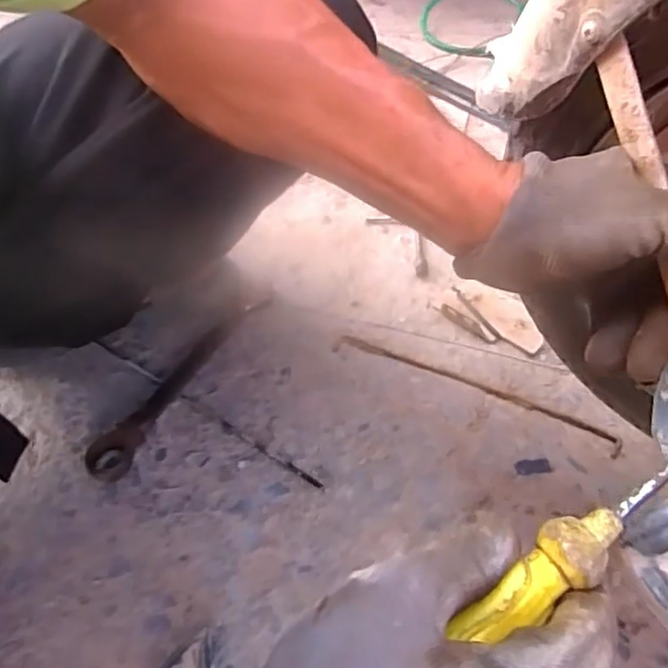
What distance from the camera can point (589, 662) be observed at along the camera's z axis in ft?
0.642

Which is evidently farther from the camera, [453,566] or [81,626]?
[81,626]

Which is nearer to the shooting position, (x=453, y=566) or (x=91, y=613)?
(x=453, y=566)

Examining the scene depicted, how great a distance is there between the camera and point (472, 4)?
1.158 metres

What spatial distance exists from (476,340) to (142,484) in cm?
37.8

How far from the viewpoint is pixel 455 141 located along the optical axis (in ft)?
0.979

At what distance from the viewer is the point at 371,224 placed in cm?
79.9

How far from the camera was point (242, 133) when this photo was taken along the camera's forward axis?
0.337m

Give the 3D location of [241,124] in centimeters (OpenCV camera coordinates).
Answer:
(-5.0, -11.4, 33.2)

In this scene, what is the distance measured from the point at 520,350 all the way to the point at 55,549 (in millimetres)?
497

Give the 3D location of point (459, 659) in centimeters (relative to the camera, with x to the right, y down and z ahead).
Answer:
(3.8, 9.9, 18.6)

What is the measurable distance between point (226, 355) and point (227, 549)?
21.0 cm

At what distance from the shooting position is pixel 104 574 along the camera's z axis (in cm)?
52.3

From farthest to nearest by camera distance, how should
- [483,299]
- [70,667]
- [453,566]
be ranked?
[483,299] > [70,667] > [453,566]

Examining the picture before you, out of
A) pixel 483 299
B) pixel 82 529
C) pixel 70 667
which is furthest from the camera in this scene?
pixel 483 299

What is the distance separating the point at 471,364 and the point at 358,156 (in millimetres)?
381

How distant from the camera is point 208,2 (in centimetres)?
30.4

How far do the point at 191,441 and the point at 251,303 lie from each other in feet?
0.589

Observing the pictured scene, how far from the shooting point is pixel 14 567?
0.530m

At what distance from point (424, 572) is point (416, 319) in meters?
0.493

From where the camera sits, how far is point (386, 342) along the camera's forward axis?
67.3 centimetres

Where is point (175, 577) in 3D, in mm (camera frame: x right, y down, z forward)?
(-135, 207, 520)

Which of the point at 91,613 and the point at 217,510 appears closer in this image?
the point at 91,613
